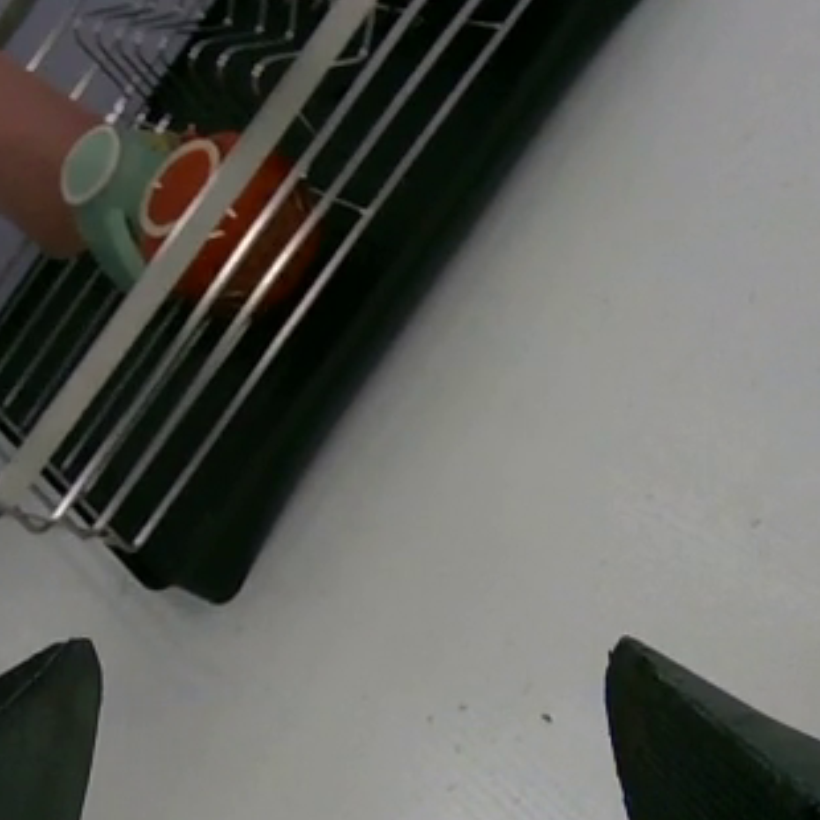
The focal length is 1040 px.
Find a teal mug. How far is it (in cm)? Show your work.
Pixel: (109, 165)
Edge pixels: (92, 258), (126, 127)
Span in pixels = √((126 − 92)² + (258 − 127)²) = 135 px
Actual span ≈ 6.6 cm
Distance = focal length × actual span / span in pixels = 1040 × 6.6 / 135 = 50.8 cm
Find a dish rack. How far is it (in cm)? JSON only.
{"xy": [173, 33], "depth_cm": 67.8}
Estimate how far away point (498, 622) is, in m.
0.426
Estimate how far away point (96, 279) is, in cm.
59.9
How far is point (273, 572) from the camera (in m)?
0.511
